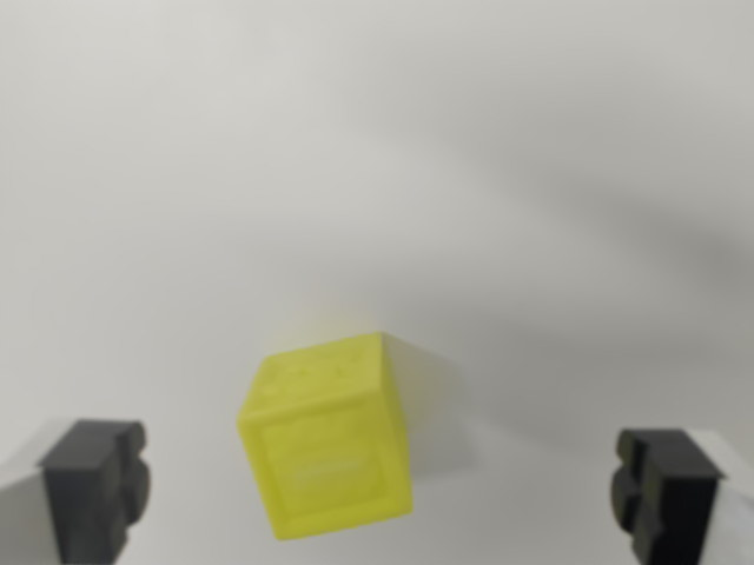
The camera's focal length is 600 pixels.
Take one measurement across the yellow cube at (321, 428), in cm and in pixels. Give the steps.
Physical size: about 7.4 cm
Edge pixels: (302, 349), (345, 526)
Size in the image = sqrt((345 - 302)^2 + (526 - 349)^2) = 182 px
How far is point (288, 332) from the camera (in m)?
0.262
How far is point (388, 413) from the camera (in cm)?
21.7
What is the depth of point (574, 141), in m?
0.239
